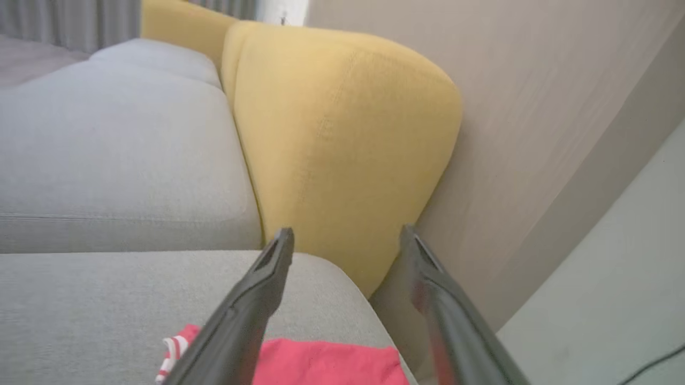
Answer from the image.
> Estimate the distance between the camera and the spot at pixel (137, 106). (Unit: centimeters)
Roughly 65.8 cm from the viewpoint.
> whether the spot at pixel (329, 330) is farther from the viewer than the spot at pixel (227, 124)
No
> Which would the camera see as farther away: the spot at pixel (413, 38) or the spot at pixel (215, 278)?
The spot at pixel (413, 38) is the farther one.
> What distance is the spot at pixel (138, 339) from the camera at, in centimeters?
I'd estimate 21.1 cm.
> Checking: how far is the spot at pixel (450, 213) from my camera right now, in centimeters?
Around 54.0 cm.
